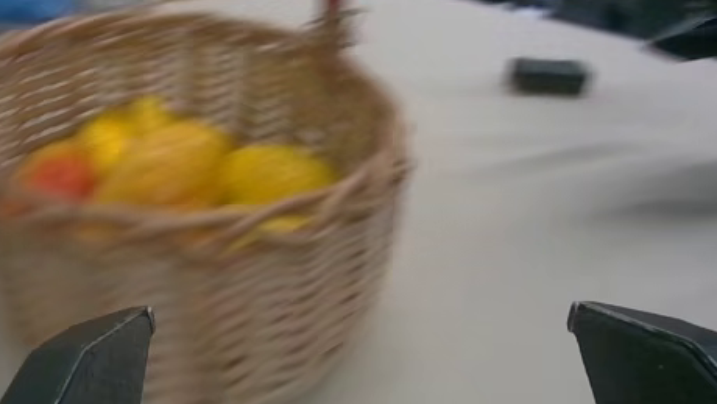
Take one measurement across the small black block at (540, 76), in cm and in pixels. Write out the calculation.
Real size ≈ 7.5 cm
Opposite edges: (506, 74), (590, 79)
Apparent size = √((590 − 506)² + (79 − 74)²) = 84 px
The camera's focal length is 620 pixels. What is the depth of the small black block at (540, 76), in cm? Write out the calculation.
Distance = focal length × real size / apparent size = 620 × 7.5 / 84 = 55.4 cm
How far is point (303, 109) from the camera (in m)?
0.35
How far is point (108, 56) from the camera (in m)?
0.32
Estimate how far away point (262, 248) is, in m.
0.19
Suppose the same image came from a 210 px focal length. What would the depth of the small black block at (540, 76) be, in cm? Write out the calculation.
Distance = focal length × real size / apparent size = 210 × 7.5 / 84 = 18.8 cm
